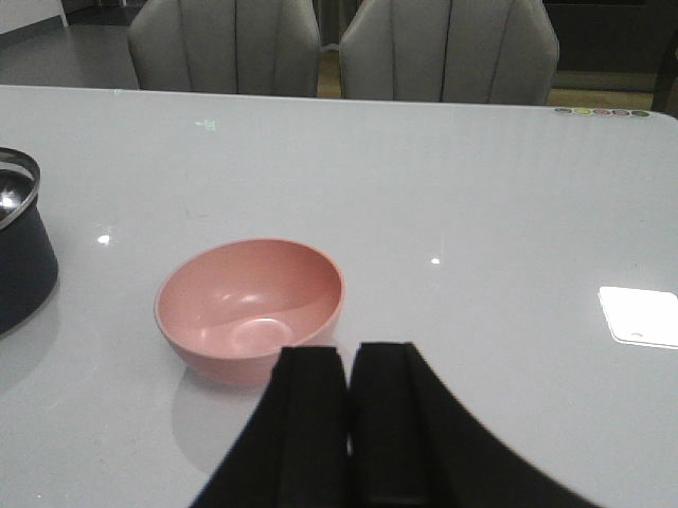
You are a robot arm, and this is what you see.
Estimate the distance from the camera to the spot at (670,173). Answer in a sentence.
In camera coordinates, the spot at (670,173) has a depth of 25.3 inches.
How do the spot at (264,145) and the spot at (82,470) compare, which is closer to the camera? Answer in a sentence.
Comparing how far the spot at (264,145) and the spot at (82,470) are from the camera, the nearer is the spot at (82,470).
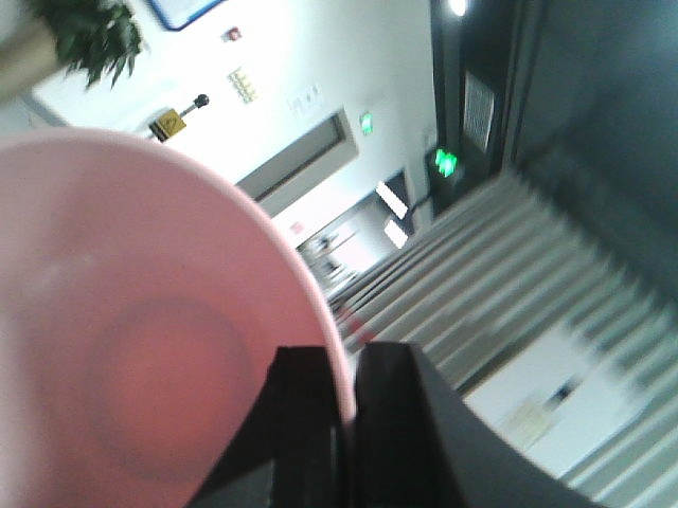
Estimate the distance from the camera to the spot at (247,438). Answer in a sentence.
In camera coordinates, the spot at (247,438) has a depth of 3.3 inches.
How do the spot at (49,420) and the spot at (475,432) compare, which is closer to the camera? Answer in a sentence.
Comparing how far the spot at (49,420) and the spot at (475,432) are from the camera, the nearer is the spot at (475,432).
